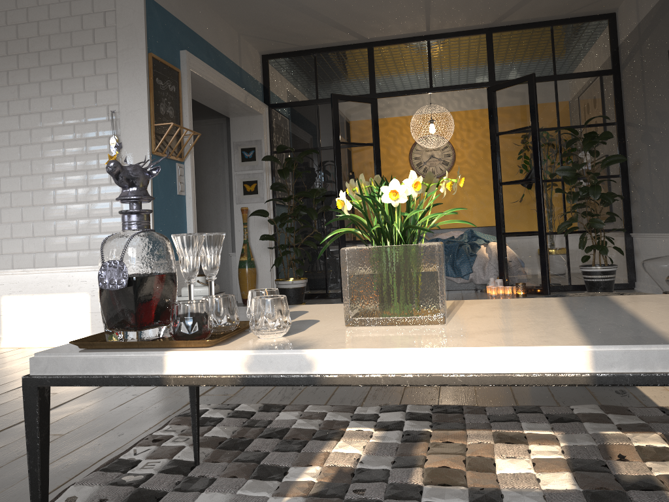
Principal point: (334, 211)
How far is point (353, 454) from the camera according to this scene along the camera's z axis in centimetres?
182

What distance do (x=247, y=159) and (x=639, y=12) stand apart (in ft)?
14.4

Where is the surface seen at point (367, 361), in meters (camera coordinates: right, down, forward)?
(0.06, 0.26, 1.01)

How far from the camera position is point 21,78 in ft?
14.8

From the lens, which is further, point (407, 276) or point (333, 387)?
point (333, 387)

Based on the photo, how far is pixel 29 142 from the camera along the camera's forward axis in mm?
4477

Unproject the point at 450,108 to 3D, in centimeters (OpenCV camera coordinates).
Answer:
(185, -164, 924)

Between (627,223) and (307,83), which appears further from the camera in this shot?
(307,83)

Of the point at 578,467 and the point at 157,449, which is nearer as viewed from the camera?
the point at 578,467

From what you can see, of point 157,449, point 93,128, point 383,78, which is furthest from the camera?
point 383,78

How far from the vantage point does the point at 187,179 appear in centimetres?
483

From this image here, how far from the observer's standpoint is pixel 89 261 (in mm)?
4337

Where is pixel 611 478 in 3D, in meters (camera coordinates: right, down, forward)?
(0.74, 0.72, 1.55)

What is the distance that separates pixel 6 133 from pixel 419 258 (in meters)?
4.35

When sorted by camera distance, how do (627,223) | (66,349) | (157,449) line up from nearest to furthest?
(66,349) → (157,449) → (627,223)

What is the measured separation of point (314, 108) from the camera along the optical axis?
22.8 feet

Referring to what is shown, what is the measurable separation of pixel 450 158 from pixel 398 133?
3.08ft

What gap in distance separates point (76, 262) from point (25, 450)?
2.46m

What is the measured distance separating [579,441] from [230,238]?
19.0ft

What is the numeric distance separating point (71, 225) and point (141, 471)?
9.96ft

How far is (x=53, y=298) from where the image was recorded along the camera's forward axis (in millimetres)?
4412

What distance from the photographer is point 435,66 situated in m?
6.67

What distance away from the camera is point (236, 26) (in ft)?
20.1
